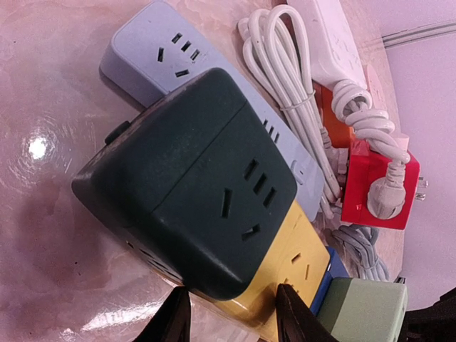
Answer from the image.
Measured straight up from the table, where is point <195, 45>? 0.029 m
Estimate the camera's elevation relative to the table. 0.124 m
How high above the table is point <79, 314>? 0.000 m
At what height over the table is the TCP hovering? 0.050 m
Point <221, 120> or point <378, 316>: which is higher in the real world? point <378, 316>
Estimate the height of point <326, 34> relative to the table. 0.053 m
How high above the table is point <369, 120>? 0.070 m
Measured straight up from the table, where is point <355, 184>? 0.049 m
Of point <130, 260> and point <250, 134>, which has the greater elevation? point <250, 134>
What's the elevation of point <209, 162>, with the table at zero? 0.070 m
